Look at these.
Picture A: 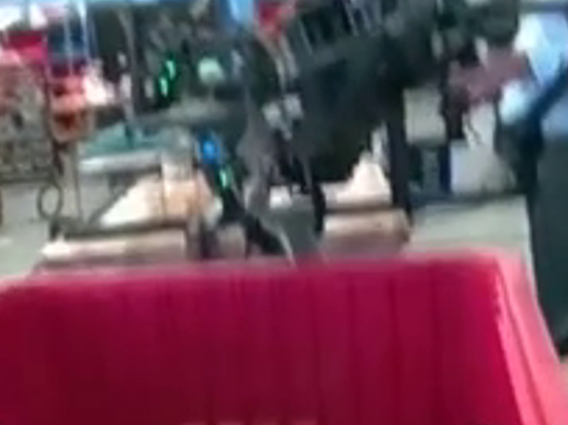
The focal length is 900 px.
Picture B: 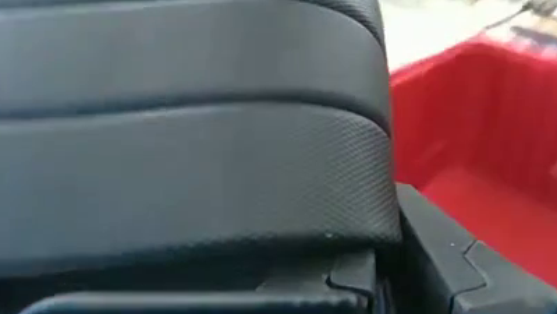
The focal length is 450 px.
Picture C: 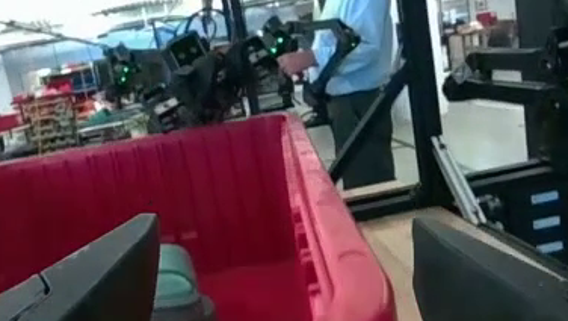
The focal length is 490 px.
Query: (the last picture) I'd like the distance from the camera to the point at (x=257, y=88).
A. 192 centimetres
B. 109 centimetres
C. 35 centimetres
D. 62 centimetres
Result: D
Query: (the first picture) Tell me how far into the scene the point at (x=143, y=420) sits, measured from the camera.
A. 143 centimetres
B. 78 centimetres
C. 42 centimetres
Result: B
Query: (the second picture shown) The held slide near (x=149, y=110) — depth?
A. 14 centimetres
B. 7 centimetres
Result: B
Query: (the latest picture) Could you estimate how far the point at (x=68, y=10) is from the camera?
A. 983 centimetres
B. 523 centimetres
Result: B
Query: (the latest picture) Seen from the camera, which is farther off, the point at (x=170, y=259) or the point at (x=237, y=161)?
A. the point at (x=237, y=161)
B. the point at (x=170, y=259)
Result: A
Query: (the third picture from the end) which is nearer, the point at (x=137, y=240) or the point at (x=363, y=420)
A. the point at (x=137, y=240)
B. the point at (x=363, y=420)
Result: B
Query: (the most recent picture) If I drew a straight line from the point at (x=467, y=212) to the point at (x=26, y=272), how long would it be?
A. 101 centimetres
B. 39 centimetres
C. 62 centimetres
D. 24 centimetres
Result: C
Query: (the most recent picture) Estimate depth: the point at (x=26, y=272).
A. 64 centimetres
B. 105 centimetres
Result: A
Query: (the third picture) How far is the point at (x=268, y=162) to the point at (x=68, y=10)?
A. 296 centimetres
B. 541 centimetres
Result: B
